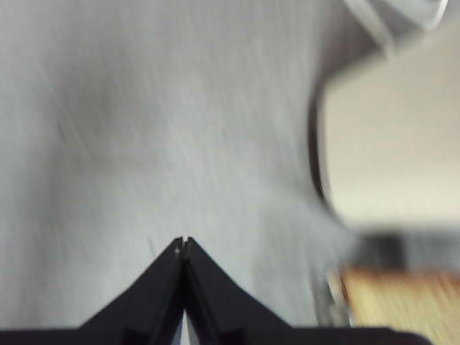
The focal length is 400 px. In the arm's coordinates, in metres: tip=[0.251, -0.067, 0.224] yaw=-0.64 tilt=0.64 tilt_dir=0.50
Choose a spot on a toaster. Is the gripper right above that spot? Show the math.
Toaster: pixel (389, 142)
Where the gripper would land: (106, 262)
Offset right in the picture ~ 0.192 m
Offset up in the picture ~ 0.086 m
Picture right, in the arm's axes = (cos(yaw), sin(yaw)) = (cos(-0.64), sin(-0.64)) = (0.802, -0.597)
Picture up, in the arm's axes = (-sin(yaw), cos(yaw)) = (0.597, 0.802)
Move = offset right * picture right + offset up * picture up = 0.192 * (0.802, -0.597) + 0.086 * (0.597, 0.802) = (0.205, -0.046) m
Goal = tip + move = (0.251, -0.067) + (0.205, -0.046) = (0.456, -0.113) m
Length of the move = sqrt(0.205**2 + (-0.046)**2) = 0.210 m
Lined up (within 0.02 m)? 0.210 >= 0.02, so no
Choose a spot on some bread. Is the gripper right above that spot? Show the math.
Bread: pixel (407, 311)
Where the gripper would land: (106, 262)
Offset right in the picture ~ 0.238 m
Offset up in the picture ~ -0.041 m
Picture right, in the arm's axes = (cos(yaw), sin(yaw)) = (cos(-0.64), sin(-0.64)) = (0.802, -0.597)
Picture up, in the arm's axes = (-sin(yaw), cos(yaw)) = (0.597, 0.802)
Move = offset right * picture right + offset up * picture up = 0.238 * (0.802, -0.597) + (-0.041) * (0.597, 0.802) = (0.166, -0.175) m
Goal = tip + move = (0.251, -0.067) + (0.166, -0.175) = (0.417, -0.242) m
Length of the move = sqrt(0.166**2 + (-0.175)**2) = 0.241 m
Lined up (within 0.02 m)? 0.241 >= 0.02, so no
